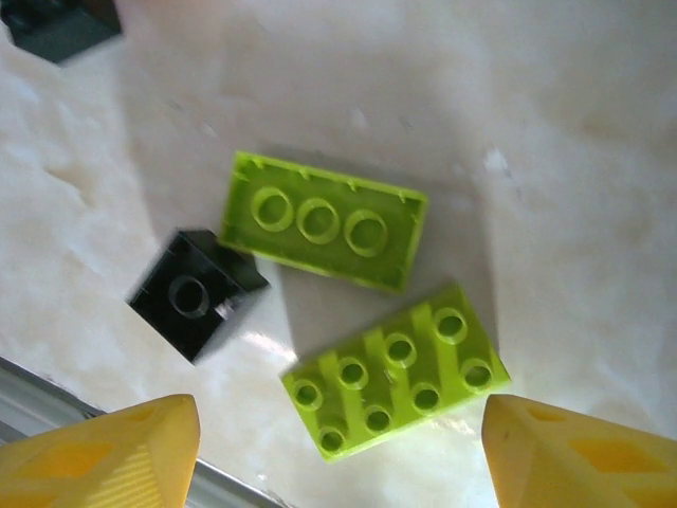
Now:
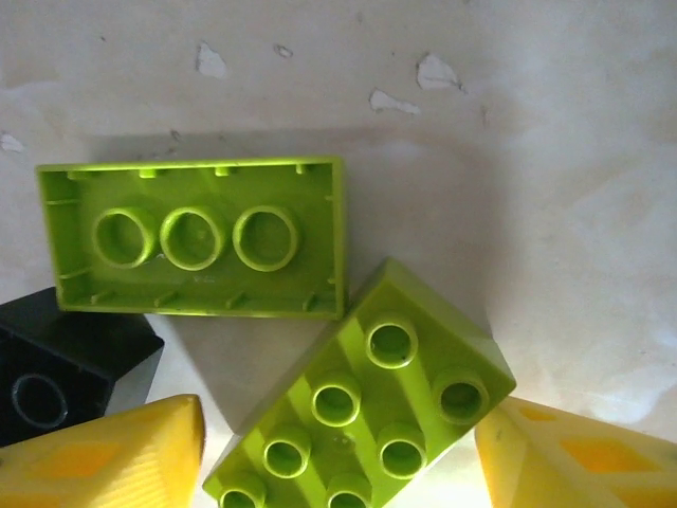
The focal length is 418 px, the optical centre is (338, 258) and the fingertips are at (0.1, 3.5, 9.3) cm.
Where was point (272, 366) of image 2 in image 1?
[337, 320]
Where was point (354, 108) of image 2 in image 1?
[440, 169]
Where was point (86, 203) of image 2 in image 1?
[252, 183]
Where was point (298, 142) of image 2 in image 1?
[399, 180]
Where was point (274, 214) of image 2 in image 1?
[379, 221]
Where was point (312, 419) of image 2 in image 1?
[376, 357]
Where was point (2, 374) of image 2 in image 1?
[171, 272]
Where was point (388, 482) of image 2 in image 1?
[409, 412]
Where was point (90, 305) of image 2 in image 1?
[238, 245]
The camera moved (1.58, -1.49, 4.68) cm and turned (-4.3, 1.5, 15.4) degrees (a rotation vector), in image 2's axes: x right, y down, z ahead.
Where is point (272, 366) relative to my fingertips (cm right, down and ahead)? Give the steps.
In image 1: (337, 320)
Lens distortion: small
With the camera's turn undone = (337, 320) rotated by (4.3, -1.5, -15.4) degrees = (338, 288)
Parallax in y = 288 - 366 = -78 px
Pixels from centre = 288 - 258 = 30 px
Depth = (focal length * move down - pixels from centre * move ahead) / parallax = (418 * (-1.49) - 30 * 4.68) / (-78) = (-622.82 - 140.4) / (-78) = -763.22 / (-78) = 9.8 cm
Right of the camera = (x - centre x) * depth / focal length = (272 - 338) * 9.8 / 418 = -1.5 cm
Down from the camera = (y - centre y) * depth / focal length = (366 - 258) * 9.8 / 418 = 2.5 cm
Offset = (right, down, depth) - fingertips = (-1.5, 2.5, 9.8) - (0.1, 3.5, 9.3) = (-1.6, -1.0, 0.5) cm
Is that point where the fingertips would close? maybe
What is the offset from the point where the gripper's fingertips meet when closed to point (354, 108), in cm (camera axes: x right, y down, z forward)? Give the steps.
In image 1: (440, 169)
Lens distortion: small
With the camera's turn undone = (440, 169) rotated by (4.3, -1.5, -15.4) degrees = (399, 114)
Parallax in x = 399 - 354 = 45 px
Pixels from centre = 399 - 338 = 61 px
Depth = (focal length * move right - pixels from centre * move ahead) / parallax = (418 * 1.58 - 61 * 4.68) / 45 = (660.44 - 285.48) / 45 = 374.96 / 45 = 8.3 cm
Right of the camera = (x - centre x) * depth / focal length = (354 - 338) * 8.3 / 418 = 0.3 cm
Down from the camera = (y - centre y) * depth / focal length = (108 - 258) * 8.3 / 418 = -3.0 cm
Offset = (right, down, depth) - fingertips = (0.3, -3.0, 8.3) - (0.1, 3.5, 9.3) = (0.2, -6.5, -1.0) cm
Is that point where the fingertips would close? no
